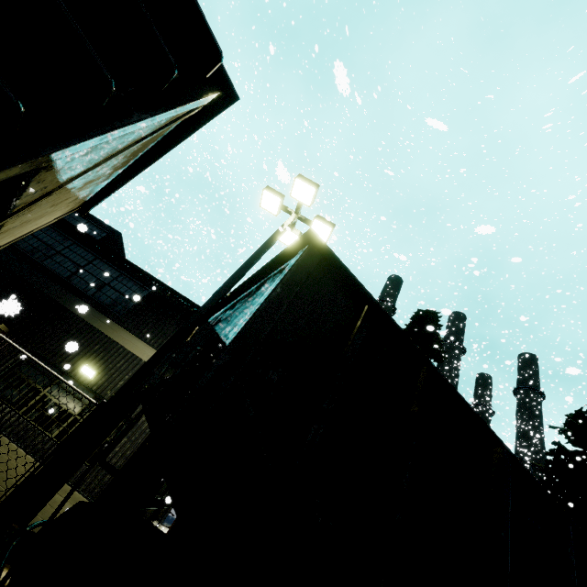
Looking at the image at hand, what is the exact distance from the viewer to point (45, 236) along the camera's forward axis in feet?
38.6

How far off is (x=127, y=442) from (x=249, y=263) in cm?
634

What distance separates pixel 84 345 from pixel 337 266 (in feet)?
34.6

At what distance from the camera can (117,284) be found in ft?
37.2

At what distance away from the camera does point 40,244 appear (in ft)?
37.8

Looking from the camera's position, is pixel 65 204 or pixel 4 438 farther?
pixel 4 438

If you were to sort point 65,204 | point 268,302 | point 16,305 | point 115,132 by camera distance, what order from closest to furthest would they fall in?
1. point 115,132
2. point 268,302
3. point 65,204
4. point 16,305

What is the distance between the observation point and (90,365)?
9.37 m

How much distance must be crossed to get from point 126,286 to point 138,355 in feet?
10.0

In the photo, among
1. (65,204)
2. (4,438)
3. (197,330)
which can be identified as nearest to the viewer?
(65,204)

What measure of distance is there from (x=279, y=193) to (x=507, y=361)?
828 centimetres

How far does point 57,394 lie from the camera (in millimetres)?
8812

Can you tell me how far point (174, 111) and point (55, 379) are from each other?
1065 cm

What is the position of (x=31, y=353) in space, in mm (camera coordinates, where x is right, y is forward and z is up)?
(-8197, 9188, -1881)

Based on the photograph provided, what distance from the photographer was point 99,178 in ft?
7.89

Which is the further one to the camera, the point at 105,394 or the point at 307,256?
the point at 105,394

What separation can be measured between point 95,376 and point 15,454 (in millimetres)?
2471

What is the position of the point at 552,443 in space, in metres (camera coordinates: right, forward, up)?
(13.40, 15.18, -7.76)

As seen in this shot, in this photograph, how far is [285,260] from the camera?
2.44m

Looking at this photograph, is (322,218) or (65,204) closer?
(65,204)

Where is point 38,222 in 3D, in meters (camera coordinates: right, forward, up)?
(-2.50, 2.87, 0.69)

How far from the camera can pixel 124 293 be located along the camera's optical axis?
11.2 meters

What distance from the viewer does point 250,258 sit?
293 inches
